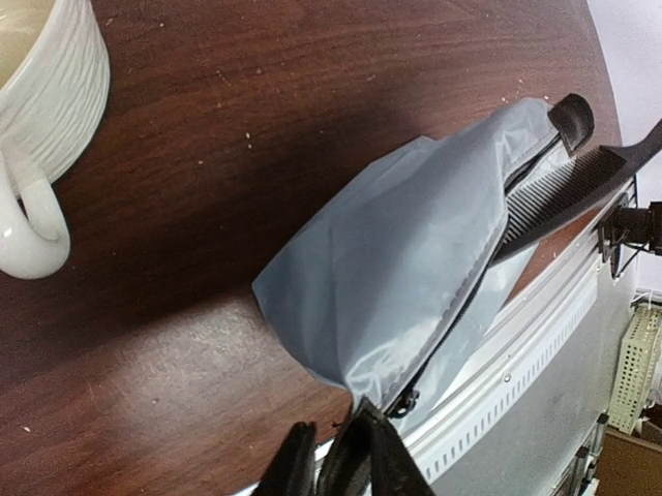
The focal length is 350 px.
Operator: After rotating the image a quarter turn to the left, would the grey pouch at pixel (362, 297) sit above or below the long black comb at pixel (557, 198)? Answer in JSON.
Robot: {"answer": "below"}
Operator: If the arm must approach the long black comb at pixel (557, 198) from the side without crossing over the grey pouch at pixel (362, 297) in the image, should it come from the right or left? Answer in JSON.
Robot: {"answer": "right"}
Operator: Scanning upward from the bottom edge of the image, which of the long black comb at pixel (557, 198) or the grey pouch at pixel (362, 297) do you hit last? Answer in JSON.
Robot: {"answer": "the long black comb"}
